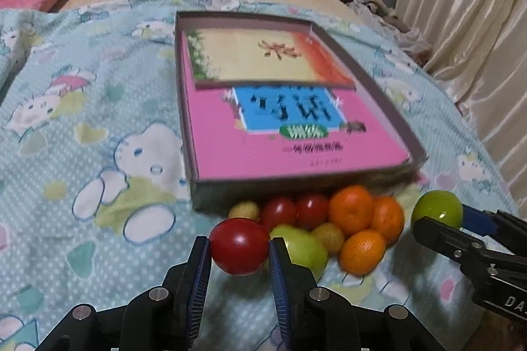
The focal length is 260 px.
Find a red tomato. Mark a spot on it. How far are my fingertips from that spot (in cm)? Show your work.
Where the fingertips would meet: pixel (241, 245), depth ≈ 13.1 cm
Red tomato: pixel (240, 246), depth ≈ 11.6 cm
Ahead = object depth - fingertip depth = 11.6 - 13.1 = -1.5 cm
Right of the fingertips ≈ -0.1 cm
Down from the fingertips ≈ -0.4 cm
Total distance = √(ahead² + right² + down²) = √((-1.5)² + (-0.1)² + (-0.4)²) = 1.6 cm
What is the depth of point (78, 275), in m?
0.14
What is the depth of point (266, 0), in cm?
49.0
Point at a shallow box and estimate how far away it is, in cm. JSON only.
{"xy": [201, 193], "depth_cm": 16.7}
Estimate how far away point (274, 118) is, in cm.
24.3
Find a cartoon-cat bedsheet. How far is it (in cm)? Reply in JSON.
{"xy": [79, 126], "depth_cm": 19.3}
